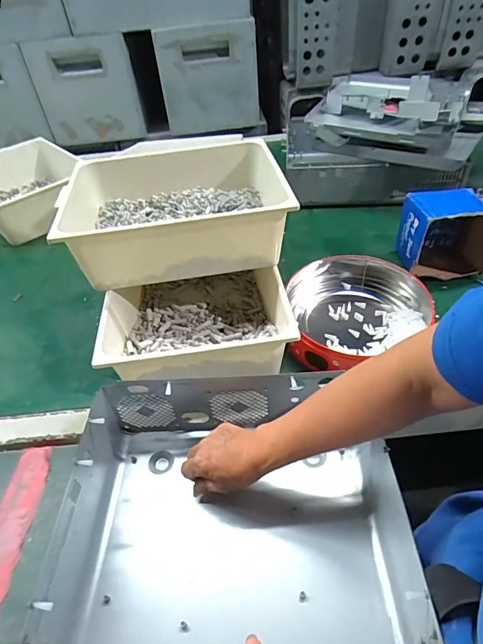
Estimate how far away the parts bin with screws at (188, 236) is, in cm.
68.3
